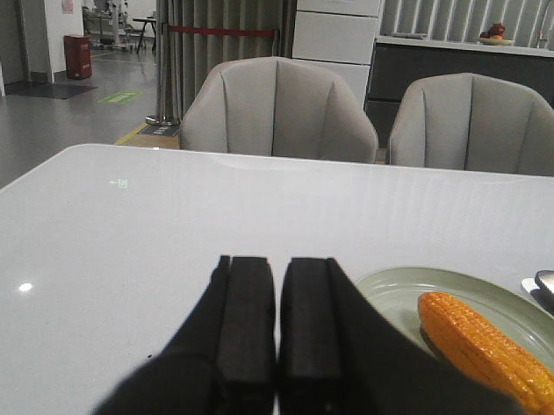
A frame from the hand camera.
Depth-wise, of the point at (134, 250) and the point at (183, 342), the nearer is the point at (183, 342).
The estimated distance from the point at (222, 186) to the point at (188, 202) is 86 millimeters.
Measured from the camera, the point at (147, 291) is 440 millimeters away.
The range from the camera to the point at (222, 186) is 719 millimeters.
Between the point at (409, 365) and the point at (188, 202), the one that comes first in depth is the point at (409, 365).
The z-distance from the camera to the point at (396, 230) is 611 millimeters.
